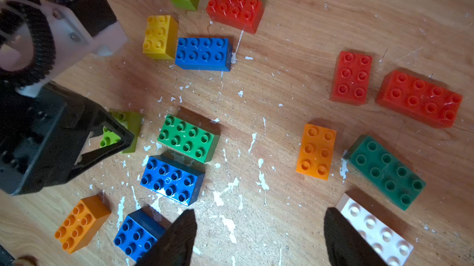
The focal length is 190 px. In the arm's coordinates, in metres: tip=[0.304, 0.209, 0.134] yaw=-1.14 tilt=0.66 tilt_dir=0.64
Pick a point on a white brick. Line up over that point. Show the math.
White brick: pixel (376, 229)
Going straight down, the gripper lands at: (279, 181)
Error right in the picture ≈ 0.090 m
Error up in the picture ≈ -0.035 m
Picture right, in the arm's axes = (cos(yaw), sin(yaw)) = (cos(-1.14), sin(-1.14)) = (0.418, -0.909)
Picture up, in the arm's axes = (-sin(yaw), cos(yaw)) = (0.909, 0.418)
Move = error right * picture right + error up * picture up = 0.090 * (0.418, -0.909) + (-0.035) * (0.909, 0.418) = (0.006, -0.096) m
Target = tip + move = (0.304, 0.209) + (0.006, -0.096) = (0.310, 0.113) m
Length of the move = sqrt(0.006^2 + (-0.096)^2) = 0.096 m
Lined up already (within 0.02 m)? 0.096 >= 0.02, so no
